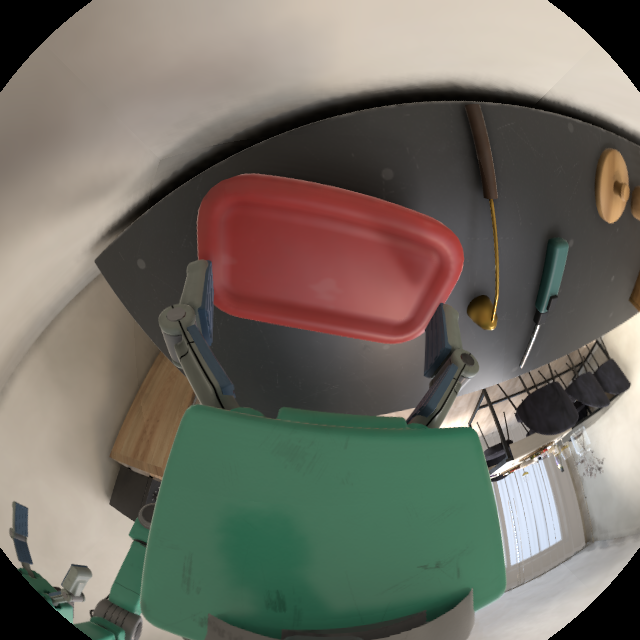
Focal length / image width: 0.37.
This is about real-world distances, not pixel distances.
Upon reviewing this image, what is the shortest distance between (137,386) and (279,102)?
164.7cm

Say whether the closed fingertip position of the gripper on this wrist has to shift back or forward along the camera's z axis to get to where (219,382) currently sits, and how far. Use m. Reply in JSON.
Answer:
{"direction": "back", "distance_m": 0.064}

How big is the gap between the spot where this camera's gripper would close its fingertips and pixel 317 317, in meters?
0.04

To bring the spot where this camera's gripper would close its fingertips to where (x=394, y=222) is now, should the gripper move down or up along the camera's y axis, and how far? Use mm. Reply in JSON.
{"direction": "up", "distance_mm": 40}

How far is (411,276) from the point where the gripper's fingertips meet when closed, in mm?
58

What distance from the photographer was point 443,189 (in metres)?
0.16

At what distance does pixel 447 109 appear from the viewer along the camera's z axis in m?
0.11

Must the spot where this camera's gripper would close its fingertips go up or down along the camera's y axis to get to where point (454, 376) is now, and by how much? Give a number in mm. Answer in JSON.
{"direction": "down", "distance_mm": 35}

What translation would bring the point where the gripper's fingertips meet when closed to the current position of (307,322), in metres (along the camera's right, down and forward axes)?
(-0.013, 0.014, 0.037)

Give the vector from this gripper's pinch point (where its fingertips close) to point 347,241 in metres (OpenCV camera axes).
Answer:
(0.011, -0.032, 0.003)

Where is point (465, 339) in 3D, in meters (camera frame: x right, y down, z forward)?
(0.187, 0.025, 0.264)

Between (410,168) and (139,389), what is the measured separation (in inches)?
66.01

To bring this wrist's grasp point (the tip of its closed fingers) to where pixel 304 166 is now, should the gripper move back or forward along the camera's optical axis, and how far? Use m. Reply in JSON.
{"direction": "forward", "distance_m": 0.027}

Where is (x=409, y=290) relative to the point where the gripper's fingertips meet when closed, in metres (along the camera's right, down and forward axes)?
(0.055, -0.007, 0.022)

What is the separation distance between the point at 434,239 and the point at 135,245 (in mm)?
275

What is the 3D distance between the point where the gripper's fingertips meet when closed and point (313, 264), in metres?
0.03

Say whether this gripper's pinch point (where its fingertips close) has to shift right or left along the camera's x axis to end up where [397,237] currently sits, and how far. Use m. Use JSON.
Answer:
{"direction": "right", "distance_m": 0.040}

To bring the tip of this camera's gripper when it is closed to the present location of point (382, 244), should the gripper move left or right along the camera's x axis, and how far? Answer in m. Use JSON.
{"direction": "right", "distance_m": 0.032}

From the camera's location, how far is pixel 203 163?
188 mm

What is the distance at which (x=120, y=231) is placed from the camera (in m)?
0.26
